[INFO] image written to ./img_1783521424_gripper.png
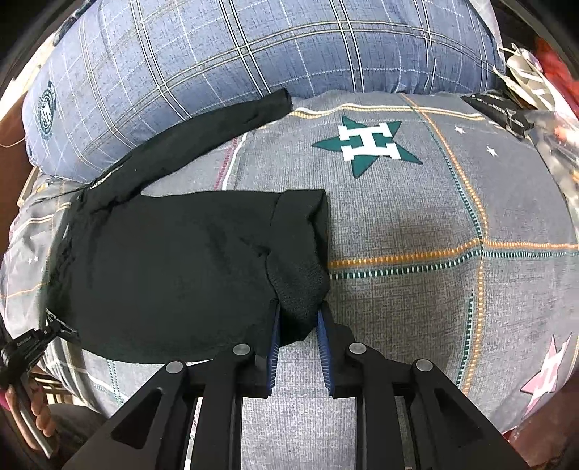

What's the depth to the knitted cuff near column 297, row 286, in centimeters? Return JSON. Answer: {"value_cm": 13.3}
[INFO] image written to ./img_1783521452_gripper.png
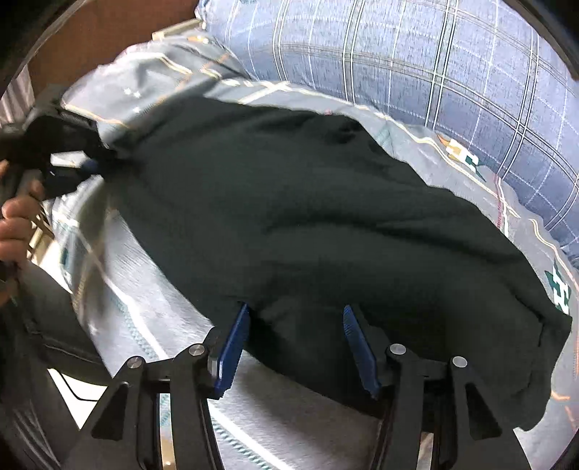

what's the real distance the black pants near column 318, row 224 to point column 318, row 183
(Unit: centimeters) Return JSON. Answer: {"value_cm": 3.0}
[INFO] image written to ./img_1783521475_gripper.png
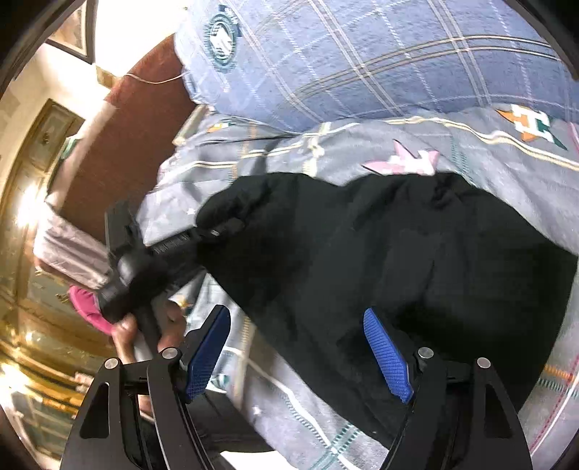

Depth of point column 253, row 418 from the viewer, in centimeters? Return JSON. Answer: {"value_cm": 20.9}
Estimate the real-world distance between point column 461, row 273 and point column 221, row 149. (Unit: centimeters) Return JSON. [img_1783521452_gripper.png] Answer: {"value_cm": 20.8}
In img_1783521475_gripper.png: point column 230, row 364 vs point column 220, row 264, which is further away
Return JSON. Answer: {"value": "point column 230, row 364"}
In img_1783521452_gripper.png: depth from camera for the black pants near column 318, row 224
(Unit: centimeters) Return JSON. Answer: {"value_cm": 13.8}
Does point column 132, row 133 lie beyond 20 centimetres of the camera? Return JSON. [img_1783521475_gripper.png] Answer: {"value": true}
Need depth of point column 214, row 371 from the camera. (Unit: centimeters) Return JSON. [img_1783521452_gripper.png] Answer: {"value_cm": 6.6}
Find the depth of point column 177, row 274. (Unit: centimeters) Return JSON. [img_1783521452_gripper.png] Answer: {"value_cm": 14.0}
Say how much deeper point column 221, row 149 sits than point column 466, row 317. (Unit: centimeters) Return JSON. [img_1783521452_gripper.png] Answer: {"value_cm": 6.5}
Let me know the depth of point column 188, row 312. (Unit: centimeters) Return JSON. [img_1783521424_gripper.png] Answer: {"value_cm": 16.5}
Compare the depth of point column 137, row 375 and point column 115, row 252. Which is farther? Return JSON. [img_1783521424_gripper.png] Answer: {"value": "point column 115, row 252"}
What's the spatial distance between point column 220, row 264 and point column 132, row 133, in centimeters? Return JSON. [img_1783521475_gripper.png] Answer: {"value_cm": 63.4}
